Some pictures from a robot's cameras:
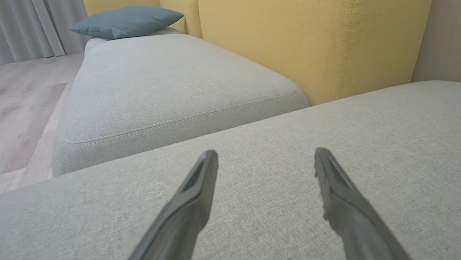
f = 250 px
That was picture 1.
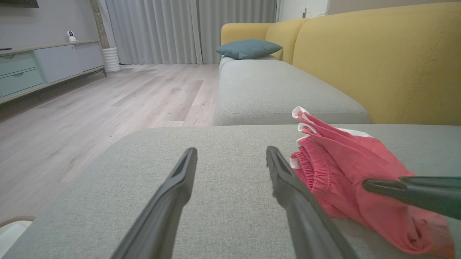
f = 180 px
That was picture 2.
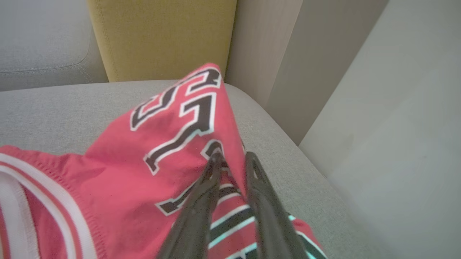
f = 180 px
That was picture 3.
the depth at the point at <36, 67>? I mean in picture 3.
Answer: The point at <36, 67> sits 36.0 cm from the camera.
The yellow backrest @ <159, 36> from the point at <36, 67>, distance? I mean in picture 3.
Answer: Going straight from the yellow backrest @ <159, 36> to the point at <36, 67> covers 27.8 cm.
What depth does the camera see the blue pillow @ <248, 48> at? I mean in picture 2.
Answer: Relative to the camera, the blue pillow @ <248, 48> sits at a depth of 154.8 cm.
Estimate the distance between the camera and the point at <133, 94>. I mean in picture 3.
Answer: Seen from the camera, the point at <133, 94> lies at a depth of 28.8 cm.
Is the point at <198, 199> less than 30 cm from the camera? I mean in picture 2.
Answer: yes
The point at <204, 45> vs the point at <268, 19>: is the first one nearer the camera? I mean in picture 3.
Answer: no
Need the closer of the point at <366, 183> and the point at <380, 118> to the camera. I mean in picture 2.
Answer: The point at <366, 183> and the point at <380, 118> differ in depth, and the closer of them is the point at <366, 183>.
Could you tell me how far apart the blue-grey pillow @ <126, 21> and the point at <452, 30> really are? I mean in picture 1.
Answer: Taking depth into account, the blue-grey pillow @ <126, 21> and the point at <452, 30> are 145.9 cm apart.
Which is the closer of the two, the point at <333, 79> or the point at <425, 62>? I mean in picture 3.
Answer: Between the point at <333, 79> and the point at <425, 62>, the one closer to the camera is the point at <425, 62>.
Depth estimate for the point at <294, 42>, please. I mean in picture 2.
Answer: The point at <294, 42> sits 145.0 cm from the camera.
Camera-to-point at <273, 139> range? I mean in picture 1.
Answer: Looking through the camera, the point at <273, 139> is about 30.8 cm away.
